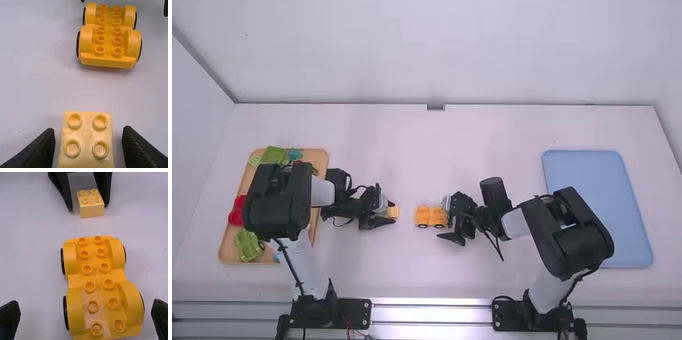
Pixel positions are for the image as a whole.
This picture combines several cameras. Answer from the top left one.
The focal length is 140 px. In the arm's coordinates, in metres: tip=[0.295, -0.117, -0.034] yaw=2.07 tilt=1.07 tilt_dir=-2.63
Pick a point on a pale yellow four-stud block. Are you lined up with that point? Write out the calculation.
Pale yellow four-stud block: pixel (87, 134)
Going straight down, the gripper lands at: (88, 134)
Error right in the image ≈ -0.001 m
Error up in the image ≈ -0.003 m
Image right, in the arm's axes = (cos(yaw), sin(yaw)) = (cos(2.07), sin(2.07)) = (-0.479, 0.878)
Image up, in the arm's axes = (-sin(yaw), cos(yaw)) = (-0.878, -0.479)
Move = error right × image right + error up × image up = -0.001 × (-0.479, 0.878) + (-0.003) × (-0.878, -0.479) = (0.003, 0.001) m
Target = tip + move = (0.295, -0.117) + (0.003, 0.001) = (0.298, -0.116) m
Length of the move = √(0.003² + 0.001²) = 0.003 m
Lined up (within 0.02 m)? 0.003 < 0.02, so yes
